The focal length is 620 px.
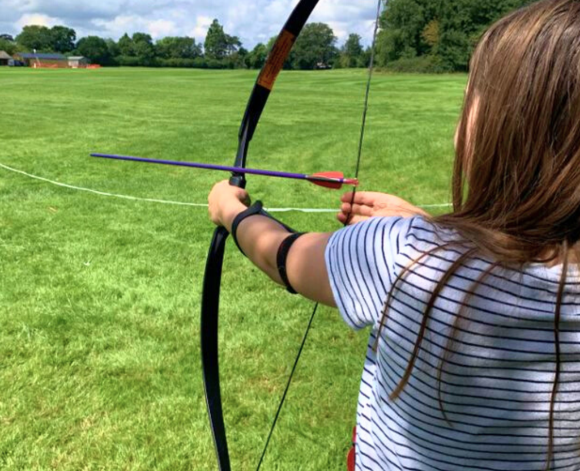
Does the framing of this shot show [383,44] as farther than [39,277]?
No

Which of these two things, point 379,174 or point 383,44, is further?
point 379,174

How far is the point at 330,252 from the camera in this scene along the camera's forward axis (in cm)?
81

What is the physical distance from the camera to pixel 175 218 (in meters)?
5.44

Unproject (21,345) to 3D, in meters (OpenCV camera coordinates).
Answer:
(-1.33, 0.55, 3.06)

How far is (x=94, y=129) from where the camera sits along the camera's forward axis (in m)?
11.0

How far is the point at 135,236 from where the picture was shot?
491 centimetres

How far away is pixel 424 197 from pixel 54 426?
495 centimetres

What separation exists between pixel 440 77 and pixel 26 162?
518 cm

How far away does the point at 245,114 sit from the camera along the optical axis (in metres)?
1.71

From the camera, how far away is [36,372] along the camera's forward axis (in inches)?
112

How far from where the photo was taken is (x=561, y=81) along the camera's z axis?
71 cm

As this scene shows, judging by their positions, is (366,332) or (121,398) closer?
(121,398)

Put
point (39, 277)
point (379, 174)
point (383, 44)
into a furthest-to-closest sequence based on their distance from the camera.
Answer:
point (379, 174), point (39, 277), point (383, 44)

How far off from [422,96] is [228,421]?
1491cm

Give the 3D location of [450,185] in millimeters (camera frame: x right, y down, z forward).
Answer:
(263, -82, 1013)

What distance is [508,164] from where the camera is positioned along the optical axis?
74 cm

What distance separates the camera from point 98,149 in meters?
9.22

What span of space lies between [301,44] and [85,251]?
303 centimetres

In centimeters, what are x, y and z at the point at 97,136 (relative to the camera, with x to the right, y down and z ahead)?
(-322, -166, 1032)

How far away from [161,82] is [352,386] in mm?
22925

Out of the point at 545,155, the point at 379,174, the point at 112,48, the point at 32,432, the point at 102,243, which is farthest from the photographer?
the point at 112,48

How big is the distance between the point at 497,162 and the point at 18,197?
5974 millimetres
